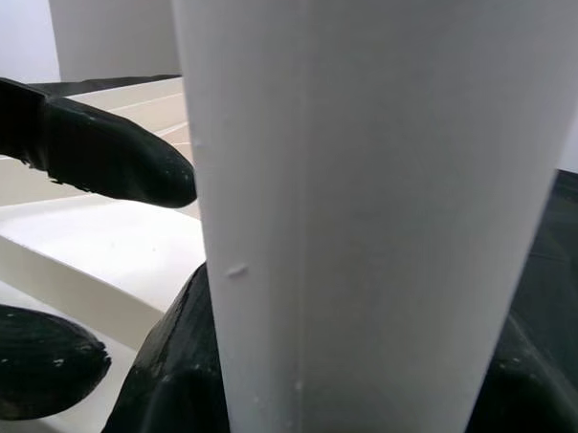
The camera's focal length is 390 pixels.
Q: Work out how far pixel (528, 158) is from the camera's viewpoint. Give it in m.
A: 0.048 metres.
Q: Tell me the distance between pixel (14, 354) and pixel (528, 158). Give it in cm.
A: 10.1 centimetres.
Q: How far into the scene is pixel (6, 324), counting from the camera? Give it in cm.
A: 8.4 centimetres.
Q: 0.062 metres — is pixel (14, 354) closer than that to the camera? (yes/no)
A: No.
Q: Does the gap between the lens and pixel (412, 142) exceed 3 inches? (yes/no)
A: No.
